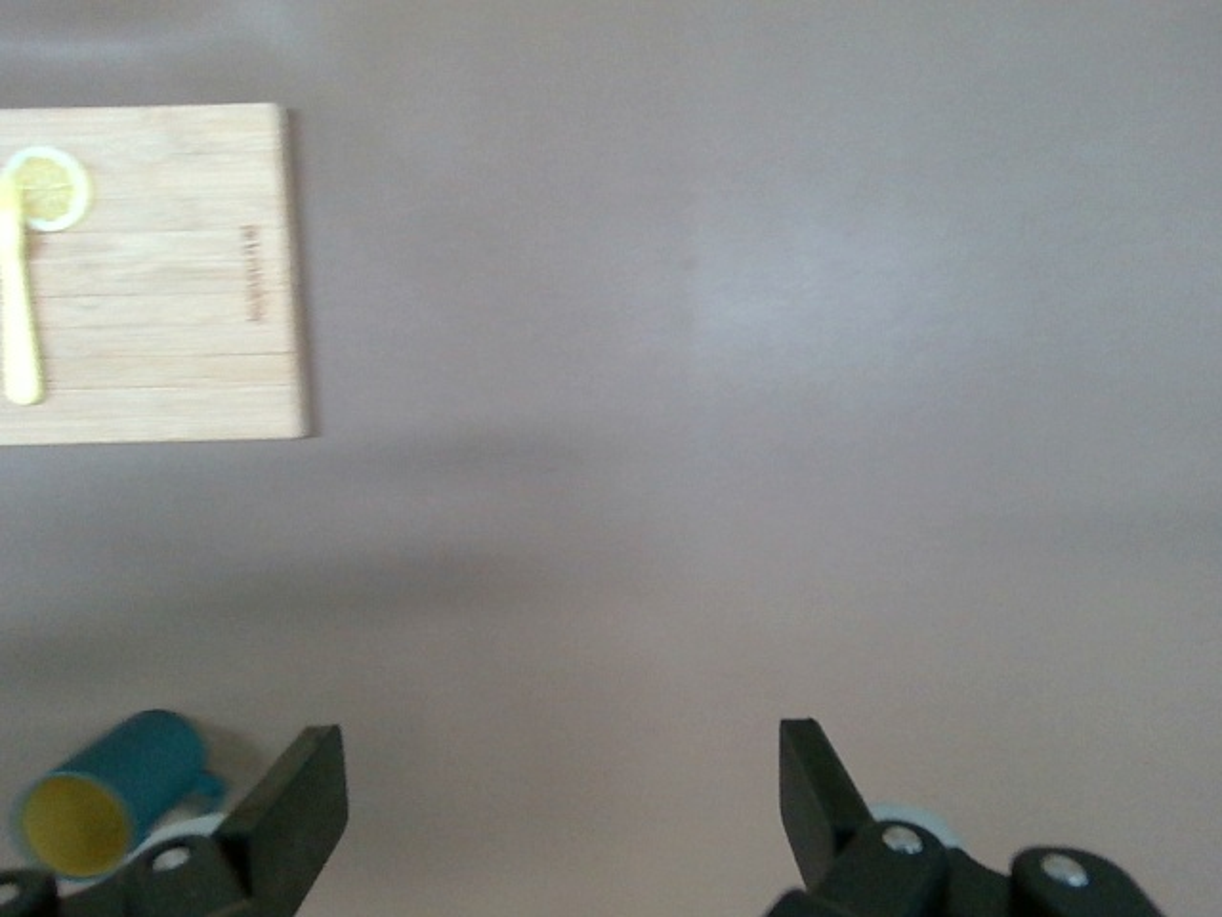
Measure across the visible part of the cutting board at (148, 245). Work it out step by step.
Actual size ≈ 23.6 cm
Endpoints: (145, 108), (154, 441)
Size in the image = √((154 − 145)² + (441 − 108)²) = 333 px
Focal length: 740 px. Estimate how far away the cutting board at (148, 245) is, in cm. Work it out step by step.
Depth = focal length × actual size / size in the image = 740 × 23.6 / 333 = 52.4 cm
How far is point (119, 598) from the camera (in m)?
0.580
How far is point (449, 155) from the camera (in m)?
0.532
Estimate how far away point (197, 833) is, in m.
0.112
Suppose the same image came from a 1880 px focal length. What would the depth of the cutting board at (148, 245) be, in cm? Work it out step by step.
Depth = focal length × actual size / size in the image = 1880 × 23.6 / 333 = 133.2 cm
